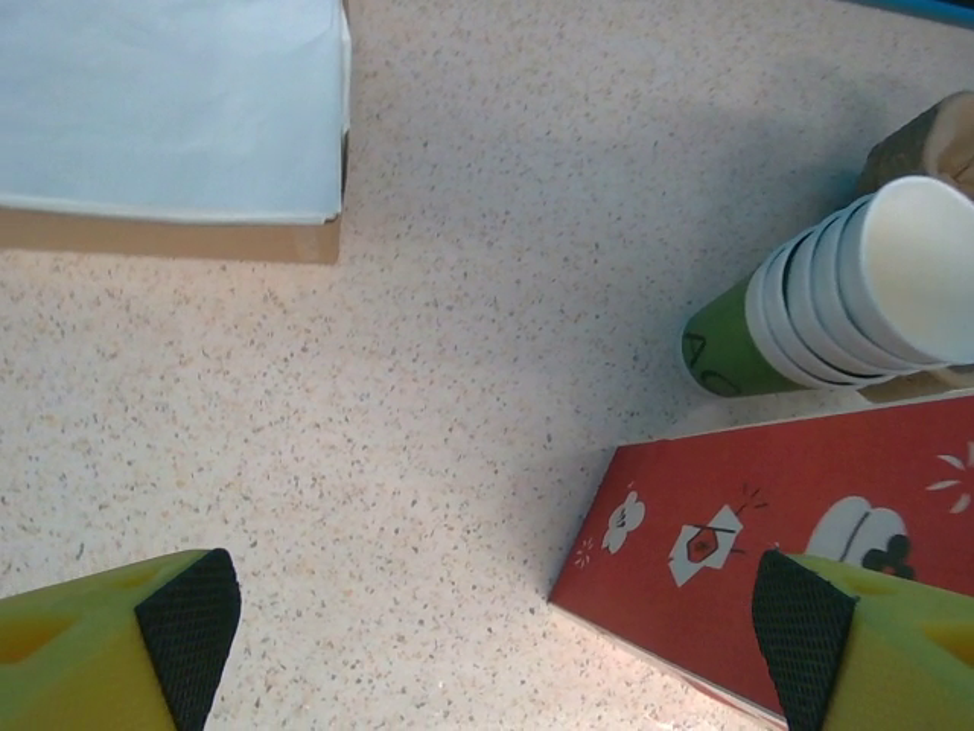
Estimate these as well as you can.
Tell me the along-axis distance from the gripper's tips to the cup near 913,267. Give it in inches. Answer in a sentence.
Answer: Along the gripper's pointing direction, the cup near 913,267 lies ahead of the fingertips by 8 inches.
L/R offset to the cup near 913,267 from the tips in inches? Answer in a sentence.
Answer: The sideways correction needed to align the end effector with the cup near 913,267 is 8 inches right.
